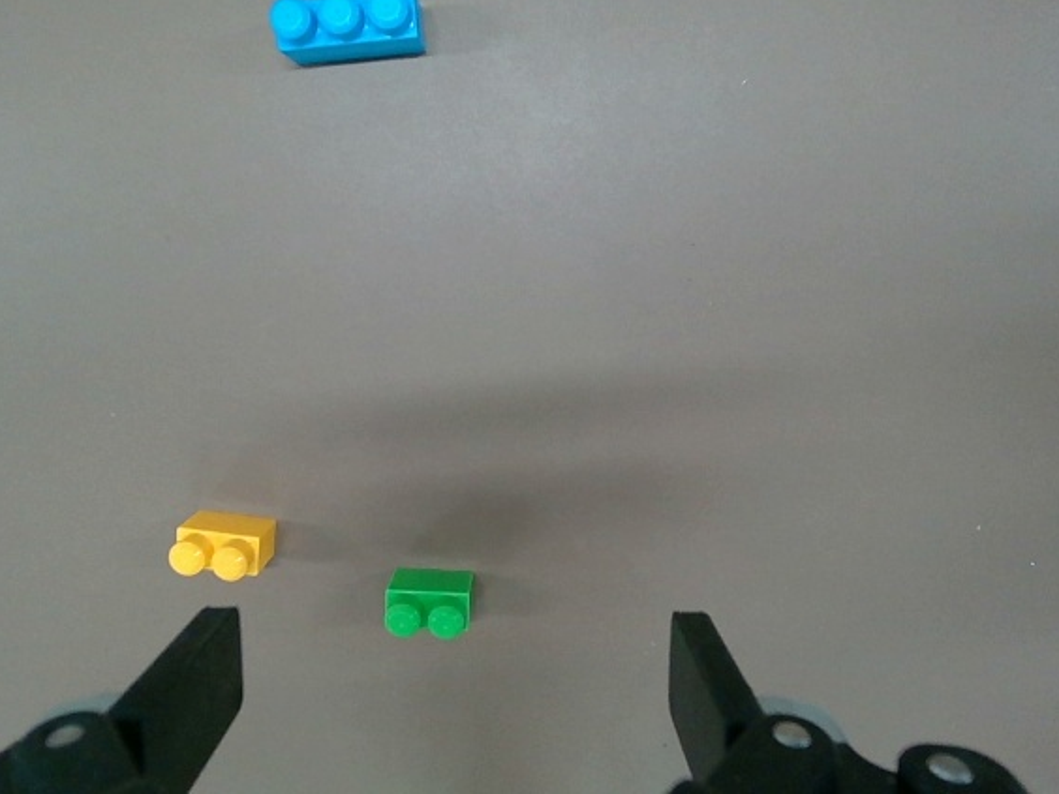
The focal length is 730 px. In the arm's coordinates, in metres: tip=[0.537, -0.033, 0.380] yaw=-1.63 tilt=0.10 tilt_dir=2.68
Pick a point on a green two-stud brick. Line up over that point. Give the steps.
Green two-stud brick: at (427, 597)
Going straight down, the gripper lands at: (513, 339)
Error right in the picture: about -0.065 m
Error up in the picture: about -0.186 m
Picture right, in the arm's axes = (cos(yaw), sin(yaw)) = (cos(-1.63), sin(-1.63)) = (-0.059, -0.998)
Picture up, in the arm's axes = (-sin(yaw), cos(yaw)) = (0.998, -0.059)
Move = error right * picture right + error up * picture up = -0.065 * (-0.059, -0.998) + (-0.186) * (0.998, -0.059) = (-0.182, 0.076) m
New position = tip + move = (0.537, -0.033) + (-0.182, 0.076) = (0.355, 0.043) m
Distance to move = sqrt((-0.182)^2 + 0.076^2) = 0.197 m
Lined up before moving (within 0.02 m)? 0.197 >= 0.02, so no
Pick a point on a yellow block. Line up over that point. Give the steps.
Yellow block: at (230, 545)
Going straight down, the gripper lands at: (513, 339)
Error right in the picture: about -0.209 m
Error up in the picture: about -0.144 m
Picture right, in the arm's axes = (cos(yaw), sin(yaw)) = (cos(-1.63), sin(-1.63)) = (-0.059, -0.998)
Picture up, in the arm's axes = (-sin(yaw), cos(yaw)) = (0.998, -0.059)
Move = error right * picture right + error up * picture up = -0.209 * (-0.059, -0.998) + (-0.144) * (0.998, -0.059) = (-0.131, 0.217) m
New position = tip + move = (0.537, -0.033) + (-0.131, 0.217) = (0.406, 0.184) m
Distance to move = sqrt((-0.131)^2 + 0.217^2) = 0.253 m
Lined up before moving (within 0.02 m)? 0.253 >= 0.02, so no
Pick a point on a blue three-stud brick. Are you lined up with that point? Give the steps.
Blue three-stud brick: at (338, 25)
Going straight down, the gripper lands at: (513, 339)
Error right in the picture: about -0.108 m
Error up in the picture: about 0.214 m
Picture right, in the arm's axes = (cos(yaw), sin(yaw)) = (cos(-1.63), sin(-1.63)) = (-0.059, -0.998)
Picture up, in the arm's axes = (-sin(yaw), cos(yaw)) = (0.998, -0.059)
Move = error right * picture right + error up * picture up = -0.108 * (-0.059, -0.998) + 0.214 * (0.998, -0.059) = (0.220, 0.095) m
New position = tip + move = (0.537, -0.033) + (0.220, 0.095) = (0.757, 0.062) m
Distance to move = sqrt(0.220^2 + 0.095^2) = 0.240 m
Lined up (within 0.02 m)? 0.240 >= 0.02, so no
